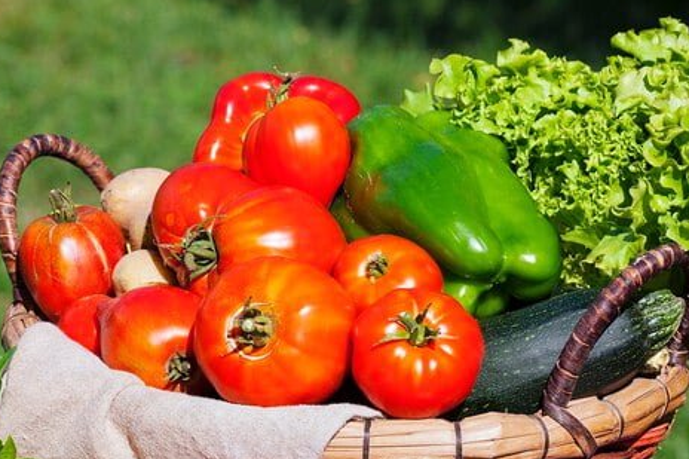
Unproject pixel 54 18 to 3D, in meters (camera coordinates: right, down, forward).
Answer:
(-1.30, -0.95, 7.14)

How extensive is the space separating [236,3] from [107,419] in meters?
5.50

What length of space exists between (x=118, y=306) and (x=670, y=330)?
2.45 ft

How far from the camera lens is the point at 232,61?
672 cm

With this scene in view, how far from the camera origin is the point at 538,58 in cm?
249

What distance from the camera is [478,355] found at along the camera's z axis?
2033mm

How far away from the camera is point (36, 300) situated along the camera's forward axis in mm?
2461

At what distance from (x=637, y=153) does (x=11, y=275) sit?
3.16 feet

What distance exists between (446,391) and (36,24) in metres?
5.41

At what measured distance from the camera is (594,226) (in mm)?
2362

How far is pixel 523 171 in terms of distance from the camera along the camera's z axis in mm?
2473

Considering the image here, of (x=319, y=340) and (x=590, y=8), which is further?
(x=590, y=8)

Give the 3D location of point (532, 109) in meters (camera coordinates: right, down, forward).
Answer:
(0.28, -0.18, 2.43)

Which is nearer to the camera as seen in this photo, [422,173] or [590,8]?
[422,173]

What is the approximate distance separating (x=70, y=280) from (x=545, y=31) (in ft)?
16.6

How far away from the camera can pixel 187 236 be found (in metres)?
2.23

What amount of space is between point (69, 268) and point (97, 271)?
0.15 ft

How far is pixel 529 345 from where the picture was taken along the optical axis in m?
2.14

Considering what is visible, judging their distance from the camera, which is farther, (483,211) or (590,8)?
(590,8)

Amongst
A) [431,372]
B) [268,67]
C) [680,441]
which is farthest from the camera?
[268,67]

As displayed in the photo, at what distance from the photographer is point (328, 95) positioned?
8.42 ft

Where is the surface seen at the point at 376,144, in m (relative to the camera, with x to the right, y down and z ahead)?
(0.05, -0.12, 2.32)

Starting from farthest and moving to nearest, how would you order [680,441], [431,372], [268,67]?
[268,67] > [680,441] > [431,372]
